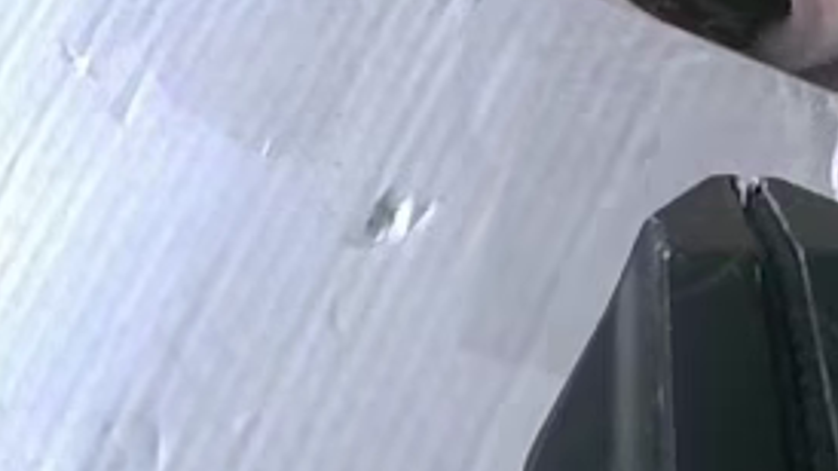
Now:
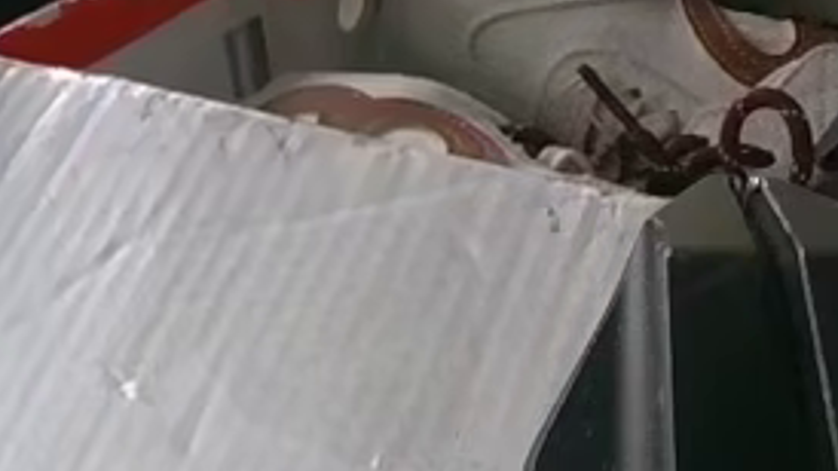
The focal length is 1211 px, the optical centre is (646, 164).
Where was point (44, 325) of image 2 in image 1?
[15, 1]
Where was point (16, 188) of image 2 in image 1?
out of view
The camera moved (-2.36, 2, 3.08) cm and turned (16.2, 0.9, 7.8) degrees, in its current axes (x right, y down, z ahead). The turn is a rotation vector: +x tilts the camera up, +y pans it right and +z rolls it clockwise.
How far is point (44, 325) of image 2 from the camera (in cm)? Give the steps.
Match in image 1: (15, 1)
Lens distortion: small
With the camera's turn undone = (15, 1) rotated by (-16.2, -0.9, -7.8) degrees = (-10, 436)
Disparity in y = 436 - 325 = 111 px
Pixels from centre = 436 - 164 = 272 px
Depth = (focal length * move down - pixels from centre * move ahead) / disparity = (1211 * 2 - 272 * 3.08) / 111 = (2422 - 837.76) / 111 = 1584.24 / 111 = 14.3 cm
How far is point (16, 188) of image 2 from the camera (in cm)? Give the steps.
Match in image 1: out of view, so can't triangulate
Depth by eye ≈ 16.2 cm
